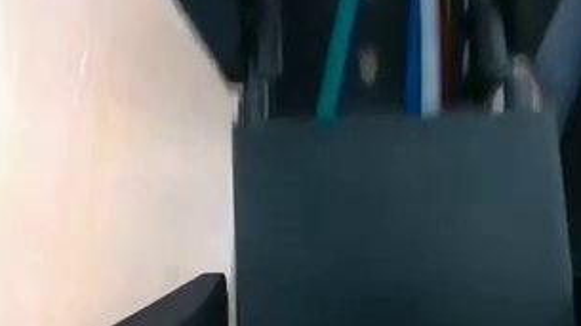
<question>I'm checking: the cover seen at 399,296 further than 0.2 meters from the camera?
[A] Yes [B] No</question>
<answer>B</answer>
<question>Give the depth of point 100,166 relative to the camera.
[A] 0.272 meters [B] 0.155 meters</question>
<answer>B</answer>
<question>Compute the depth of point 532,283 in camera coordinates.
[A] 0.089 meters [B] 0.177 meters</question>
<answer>A</answer>
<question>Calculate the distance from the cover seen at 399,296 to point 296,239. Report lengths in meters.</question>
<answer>0.018 meters</answer>
